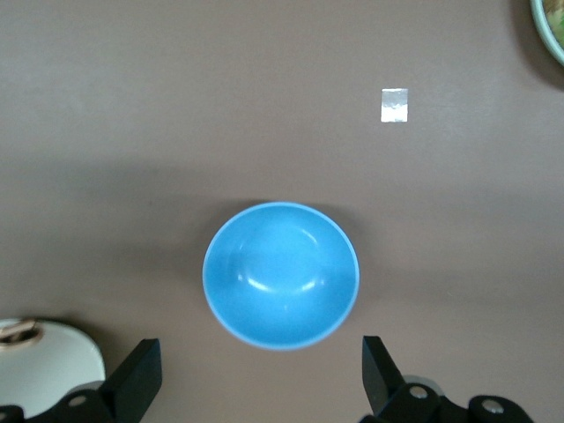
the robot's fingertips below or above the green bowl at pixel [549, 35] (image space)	below
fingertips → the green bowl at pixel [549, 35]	33 cm
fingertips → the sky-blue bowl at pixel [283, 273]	17 cm
